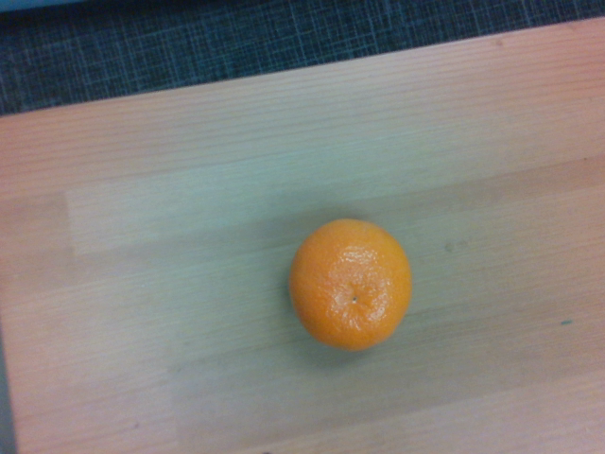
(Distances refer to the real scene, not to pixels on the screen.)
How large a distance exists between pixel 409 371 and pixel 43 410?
6.83 inches

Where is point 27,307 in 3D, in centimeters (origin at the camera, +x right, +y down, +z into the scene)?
(-12.9, 4.1, 27.2)

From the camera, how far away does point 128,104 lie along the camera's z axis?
0.28m

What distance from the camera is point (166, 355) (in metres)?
0.27

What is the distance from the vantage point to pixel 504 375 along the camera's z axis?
0.28 m

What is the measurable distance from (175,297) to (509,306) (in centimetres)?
16.4

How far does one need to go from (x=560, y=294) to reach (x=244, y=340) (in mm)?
157

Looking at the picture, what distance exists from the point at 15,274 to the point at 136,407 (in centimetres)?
8.4

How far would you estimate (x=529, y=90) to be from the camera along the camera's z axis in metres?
0.29

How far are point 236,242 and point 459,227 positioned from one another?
11.1cm

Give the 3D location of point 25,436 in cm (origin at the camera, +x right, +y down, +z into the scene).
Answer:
(-12.9, 10.0, 26.9)

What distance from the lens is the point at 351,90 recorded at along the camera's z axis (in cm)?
28.7

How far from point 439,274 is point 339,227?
63 mm

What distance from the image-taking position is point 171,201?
0.28 metres

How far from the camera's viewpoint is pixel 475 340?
0.927ft

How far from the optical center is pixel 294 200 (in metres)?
0.28

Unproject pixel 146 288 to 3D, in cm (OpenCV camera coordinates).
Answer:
(-7.5, 3.2, 27.5)

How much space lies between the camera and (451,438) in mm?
279
